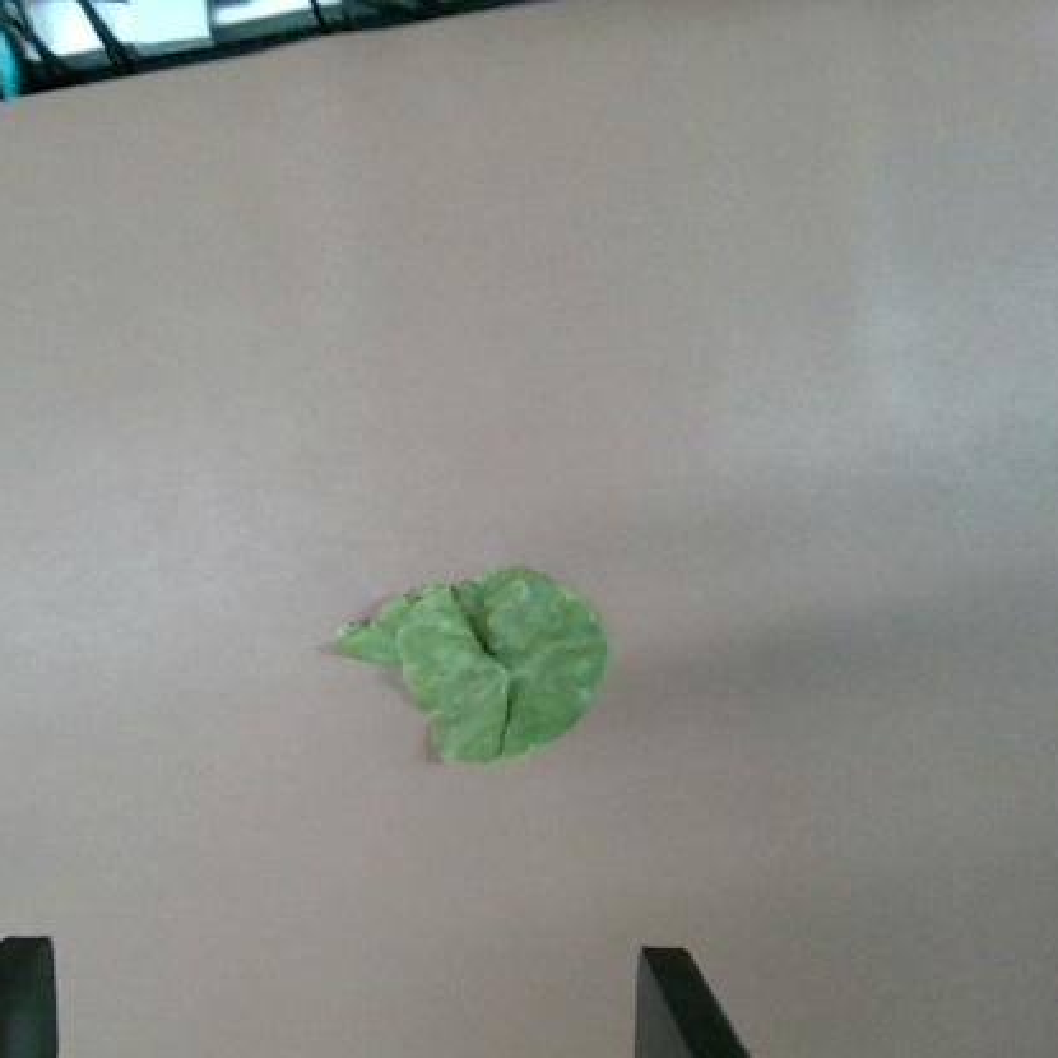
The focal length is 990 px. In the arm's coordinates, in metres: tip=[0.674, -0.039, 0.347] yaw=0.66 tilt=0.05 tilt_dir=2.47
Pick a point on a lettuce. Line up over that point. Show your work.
Lettuce: at (488, 656)
Spot straight below the gripper: (401, 719)
Error right in the picture ≈ 0.045 m
Error up in the picture ≈ 0.032 m
Picture right, in the arm's axes = (cos(yaw), sin(yaw)) = (cos(0.66), sin(0.66)) = (0.790, 0.613)
Picture up, in the arm's axes = (-sin(yaw), cos(yaw)) = (-0.613, 0.790)
Move = error right · picture right + error up · picture up = 0.045 · (0.790, 0.613) + 0.032 · (-0.613, 0.790) = (0.016, 0.053) m
Goal = tip + move = (0.674, -0.039) + (0.016, 0.053) = (0.690, 0.014) m
Distance to move = √(0.016² + 0.053²) = 0.055 m
Already lined up (within 0.02 m)? 0.055 ≥ 0.02, so no
